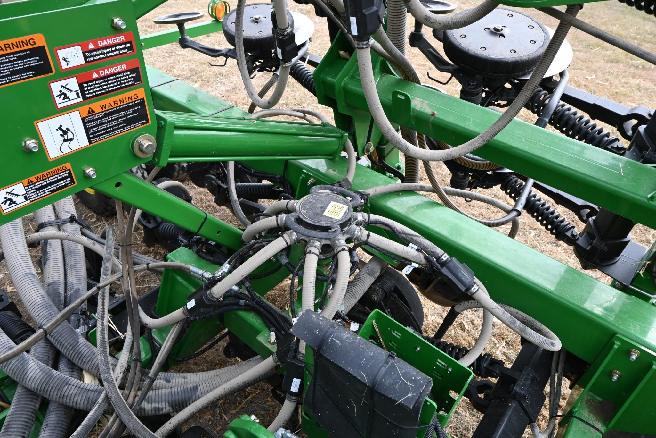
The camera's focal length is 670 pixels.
closer one? the green painted metal bracket at (243, 138) / the spot at pixel (306, 167)
[A] the spot at pixel (306, 167)
[B] the green painted metal bracket at (243, 138)
[B] the green painted metal bracket at (243, 138)
depth from camera for the black coil spring at (572, 121)
[A] 0.88 m
[B] 1.84 m
[C] 0.42 m
[B] 1.84 m
between the black plastic connector plug at (458, 276) and the round black manifold cap at (498, 45) which is further from camera
[A] the black plastic connector plug
[B] the round black manifold cap
[B] the round black manifold cap
How far back from the lens is the spot at pixel (591, 348)?
[A] 1.45 m
[B] 0.73 m
[A] 1.45 m
Quick sanity check: the spot at pixel (16, 65) more than 0.6 m out from the camera?
[A] Yes
[B] No
[A] Yes
How far does the camera sit from the spot at pixel (272, 333)?
[A] 1.53 m
[B] 1.01 m
[C] 2.31 m
[A] 1.53 m
